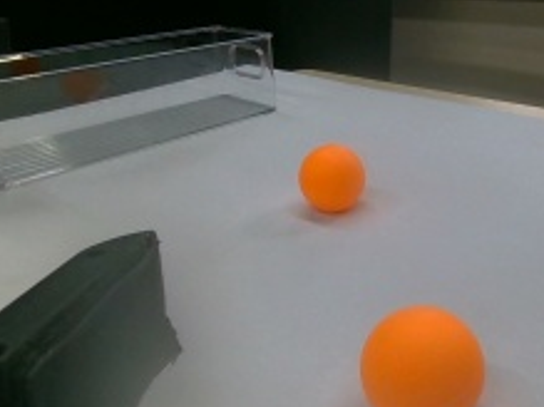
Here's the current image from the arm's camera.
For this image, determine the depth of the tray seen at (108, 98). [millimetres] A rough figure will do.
437 millimeters
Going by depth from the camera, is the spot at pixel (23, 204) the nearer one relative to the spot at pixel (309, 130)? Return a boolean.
true
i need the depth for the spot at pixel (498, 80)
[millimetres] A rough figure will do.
1634 millimeters
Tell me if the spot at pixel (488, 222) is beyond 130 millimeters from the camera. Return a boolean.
true
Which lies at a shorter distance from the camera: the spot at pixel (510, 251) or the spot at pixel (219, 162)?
the spot at pixel (510, 251)
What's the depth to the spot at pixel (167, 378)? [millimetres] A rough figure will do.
214 millimeters
